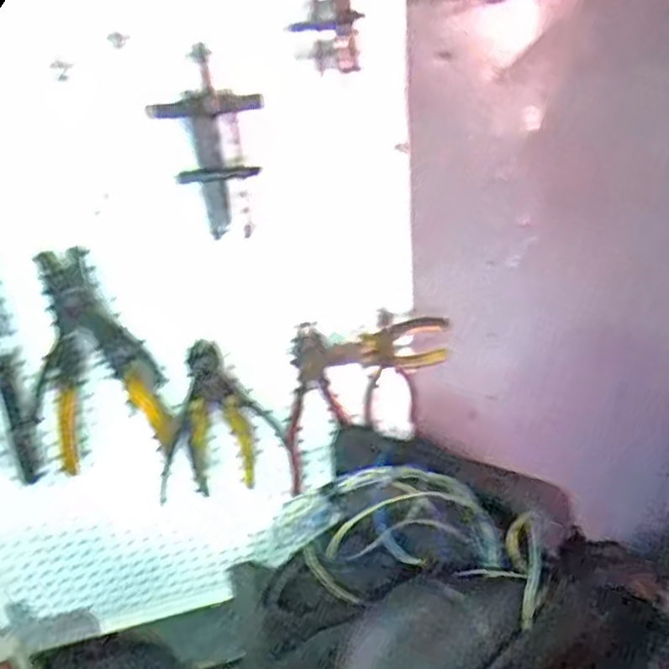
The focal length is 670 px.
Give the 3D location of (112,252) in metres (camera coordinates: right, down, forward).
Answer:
(-0.201, -0.074, 0.602)

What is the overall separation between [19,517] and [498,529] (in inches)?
19.52

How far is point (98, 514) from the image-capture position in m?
0.724

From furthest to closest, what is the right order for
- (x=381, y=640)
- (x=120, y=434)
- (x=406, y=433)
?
(x=406, y=433), (x=120, y=434), (x=381, y=640)

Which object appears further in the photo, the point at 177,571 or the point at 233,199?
the point at 177,571

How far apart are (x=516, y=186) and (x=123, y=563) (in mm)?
607

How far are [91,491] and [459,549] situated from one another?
392 mm

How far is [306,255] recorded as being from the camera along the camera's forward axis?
65.1 cm

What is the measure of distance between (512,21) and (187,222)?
1.367ft

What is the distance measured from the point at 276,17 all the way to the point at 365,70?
0.088 meters

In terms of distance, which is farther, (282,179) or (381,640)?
(282,179)

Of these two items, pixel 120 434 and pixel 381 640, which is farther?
pixel 120 434

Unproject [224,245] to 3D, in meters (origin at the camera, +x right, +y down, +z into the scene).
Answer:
(-0.102, -0.083, 0.621)

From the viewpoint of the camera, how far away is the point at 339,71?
58.3cm

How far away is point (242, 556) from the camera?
2.613ft

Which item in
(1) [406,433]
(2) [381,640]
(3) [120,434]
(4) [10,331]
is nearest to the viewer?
(2) [381,640]

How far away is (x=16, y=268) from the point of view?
590mm

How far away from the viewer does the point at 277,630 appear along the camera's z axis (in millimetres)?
618

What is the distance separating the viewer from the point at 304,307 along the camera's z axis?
65.9 centimetres

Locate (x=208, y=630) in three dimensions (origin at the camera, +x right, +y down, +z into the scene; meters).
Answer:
(-0.163, 0.384, 0.865)

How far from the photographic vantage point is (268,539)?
789 mm

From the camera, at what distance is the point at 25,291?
1.966 ft

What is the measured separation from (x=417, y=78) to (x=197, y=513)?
535 millimetres
